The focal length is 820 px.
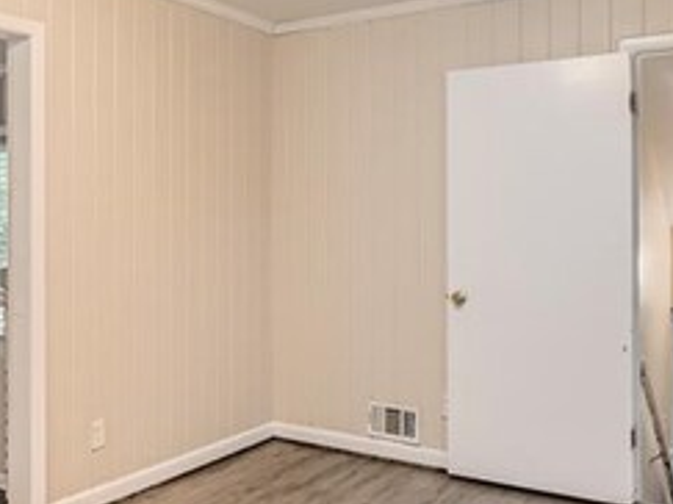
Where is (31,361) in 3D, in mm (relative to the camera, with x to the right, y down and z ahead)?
(-1307, 471, 3346)

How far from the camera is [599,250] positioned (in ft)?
13.5

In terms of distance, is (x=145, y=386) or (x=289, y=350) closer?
(x=145, y=386)

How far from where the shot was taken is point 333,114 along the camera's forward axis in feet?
15.8

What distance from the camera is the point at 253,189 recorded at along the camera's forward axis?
15.9 ft

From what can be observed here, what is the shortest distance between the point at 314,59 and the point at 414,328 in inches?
65.7

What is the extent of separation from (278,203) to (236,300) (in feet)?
2.26

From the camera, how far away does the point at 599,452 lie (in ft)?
13.6

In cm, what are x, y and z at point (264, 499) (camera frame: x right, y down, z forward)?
(-37, 118, 397)

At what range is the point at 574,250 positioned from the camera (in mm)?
4162

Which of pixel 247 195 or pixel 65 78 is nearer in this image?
pixel 65 78

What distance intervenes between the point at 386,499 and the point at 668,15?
2.62 m

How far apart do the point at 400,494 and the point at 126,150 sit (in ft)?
7.03

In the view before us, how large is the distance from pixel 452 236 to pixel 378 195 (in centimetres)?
53

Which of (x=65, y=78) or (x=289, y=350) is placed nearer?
(x=65, y=78)

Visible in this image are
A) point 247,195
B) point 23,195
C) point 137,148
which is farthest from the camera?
point 247,195

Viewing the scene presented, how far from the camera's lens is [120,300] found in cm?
383

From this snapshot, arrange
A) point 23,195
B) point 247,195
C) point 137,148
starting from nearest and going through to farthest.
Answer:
point 23,195 < point 137,148 < point 247,195

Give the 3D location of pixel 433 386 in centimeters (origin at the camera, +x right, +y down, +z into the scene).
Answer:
(48, 71, 458)

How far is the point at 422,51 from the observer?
456 cm

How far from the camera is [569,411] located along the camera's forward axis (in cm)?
419

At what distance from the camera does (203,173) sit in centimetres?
440

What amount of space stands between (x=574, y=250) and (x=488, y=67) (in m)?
1.02
